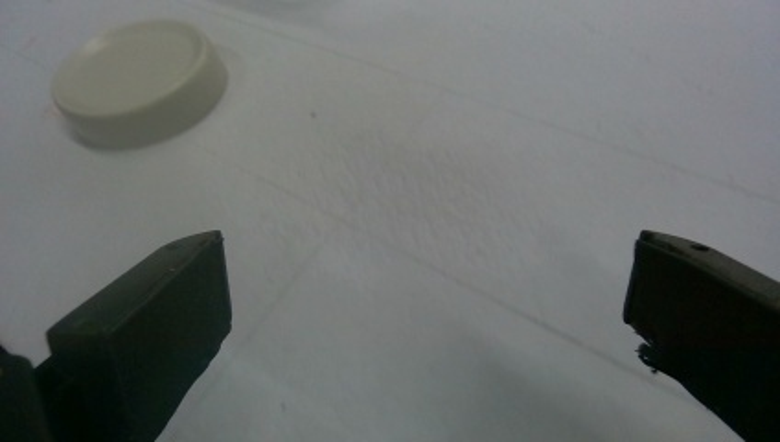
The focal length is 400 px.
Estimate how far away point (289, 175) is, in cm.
18.5
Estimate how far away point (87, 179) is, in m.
0.192
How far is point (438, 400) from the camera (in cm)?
13.0
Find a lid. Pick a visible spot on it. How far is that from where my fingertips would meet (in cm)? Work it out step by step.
Where the fingertips would meet: at (421, 244), depth ~ 11.2 cm
Lid: at (140, 81), depth ~ 20.0 cm
Forward = object depth - fingertip depth = 20.0 - 11.2 = 8.8 cm
Right of the fingertips ~ -13.4 cm
Down from the fingertips ~ -7.6 cm
Total distance = sqrt(forward**2 + right**2 + down**2) = sqrt(8.8**2 + (-13.4)**2 + (-7.6)**2) = 17.7 cm
